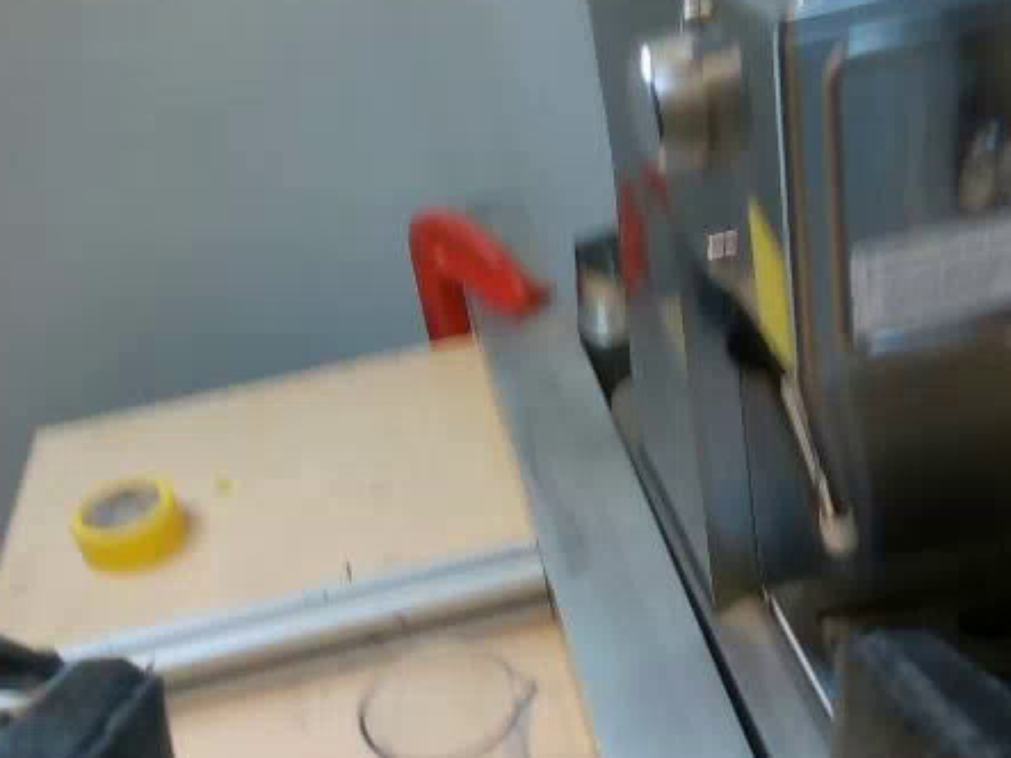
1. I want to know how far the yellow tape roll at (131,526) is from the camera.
70.3 centimeters
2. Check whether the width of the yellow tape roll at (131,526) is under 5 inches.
Yes
